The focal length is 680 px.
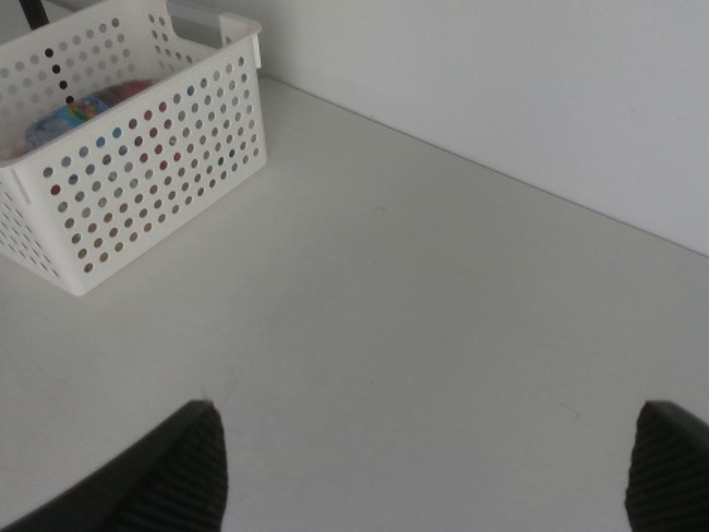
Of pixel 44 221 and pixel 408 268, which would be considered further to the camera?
pixel 408 268

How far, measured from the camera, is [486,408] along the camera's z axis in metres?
0.467

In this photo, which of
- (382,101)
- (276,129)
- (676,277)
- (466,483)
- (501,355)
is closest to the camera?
(466,483)

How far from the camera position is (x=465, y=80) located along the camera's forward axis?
2.025ft

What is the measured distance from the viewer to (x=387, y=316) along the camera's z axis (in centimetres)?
54.0

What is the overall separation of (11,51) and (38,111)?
0.062m

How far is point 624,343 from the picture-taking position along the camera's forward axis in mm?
500

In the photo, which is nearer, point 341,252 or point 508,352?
point 508,352

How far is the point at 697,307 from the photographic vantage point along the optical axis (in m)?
0.521

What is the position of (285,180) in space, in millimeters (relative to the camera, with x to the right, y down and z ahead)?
(-71, -88, 699)

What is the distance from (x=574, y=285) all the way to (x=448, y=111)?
21.5 centimetres

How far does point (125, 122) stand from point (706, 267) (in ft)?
1.582

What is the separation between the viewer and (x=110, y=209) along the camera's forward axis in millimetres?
559

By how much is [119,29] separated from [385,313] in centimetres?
41.2

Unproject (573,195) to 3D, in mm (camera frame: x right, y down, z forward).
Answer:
(201, -65, 614)

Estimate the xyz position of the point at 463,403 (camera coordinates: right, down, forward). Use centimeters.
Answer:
(7.7, 9.7, 47.1)

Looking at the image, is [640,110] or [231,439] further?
[640,110]

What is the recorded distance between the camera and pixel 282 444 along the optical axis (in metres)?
0.457

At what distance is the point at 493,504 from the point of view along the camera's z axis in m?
0.414

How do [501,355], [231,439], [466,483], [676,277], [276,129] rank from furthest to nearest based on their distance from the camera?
[276,129] > [676,277] > [501,355] > [231,439] > [466,483]

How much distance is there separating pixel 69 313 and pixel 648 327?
0.462m

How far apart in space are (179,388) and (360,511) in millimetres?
168

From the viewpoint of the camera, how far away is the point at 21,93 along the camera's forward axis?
0.639m
